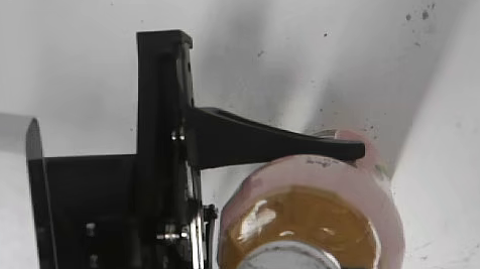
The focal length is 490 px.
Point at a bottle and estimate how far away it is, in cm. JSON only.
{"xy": [311, 216], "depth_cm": 13.6}
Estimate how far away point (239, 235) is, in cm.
14.2
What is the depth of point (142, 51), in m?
0.191
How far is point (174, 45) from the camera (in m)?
0.193
